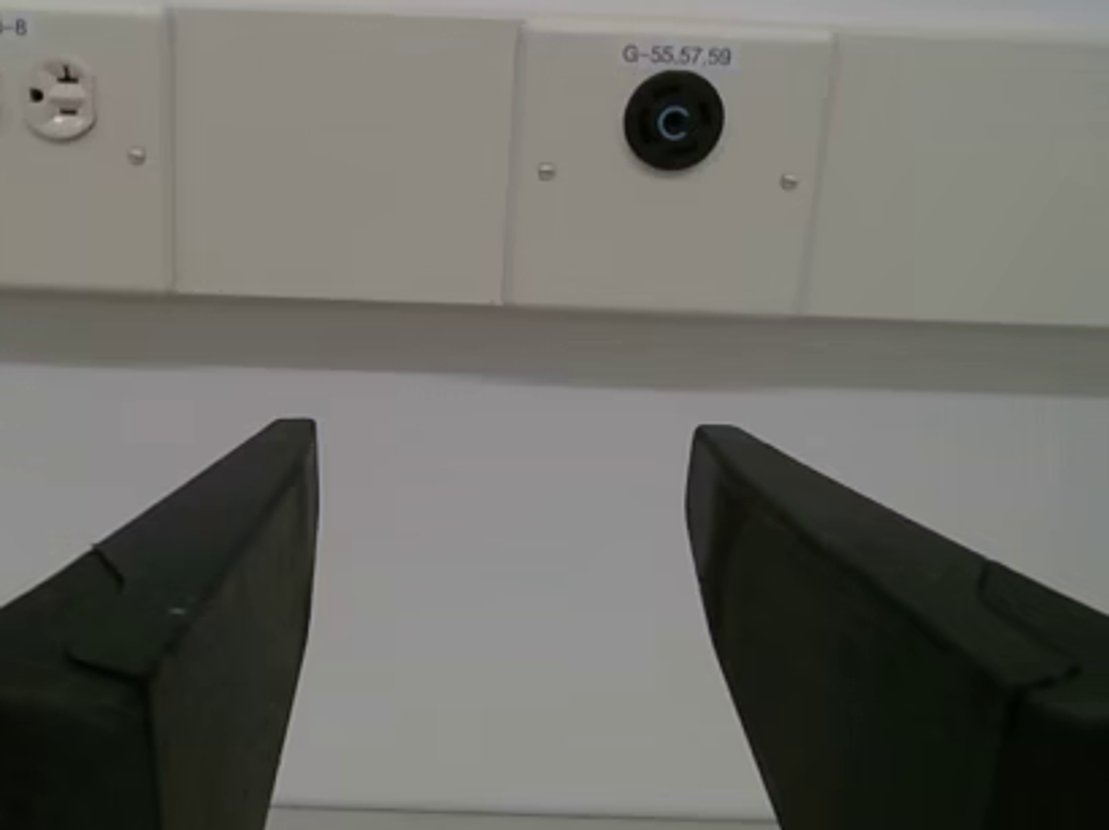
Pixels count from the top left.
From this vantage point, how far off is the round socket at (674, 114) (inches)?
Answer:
about 17.2 inches
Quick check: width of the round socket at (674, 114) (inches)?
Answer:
about 1.6 inches
